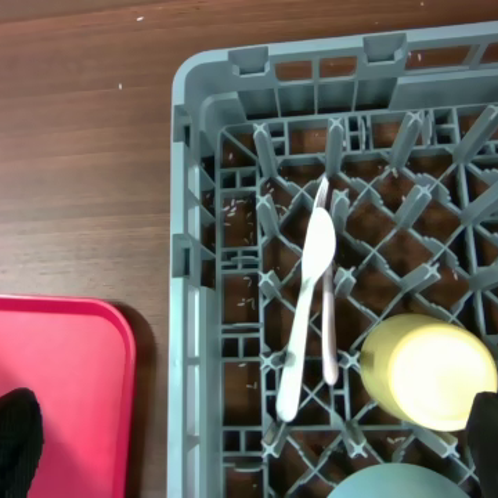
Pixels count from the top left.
If I'm facing the camera, should I look to my left or right of the spoon seen at 318,251 to find the cup seen at 426,360? Left
Swiping the spoon seen at 318,251 toward the gripper: right or left, from the camera's view? Left
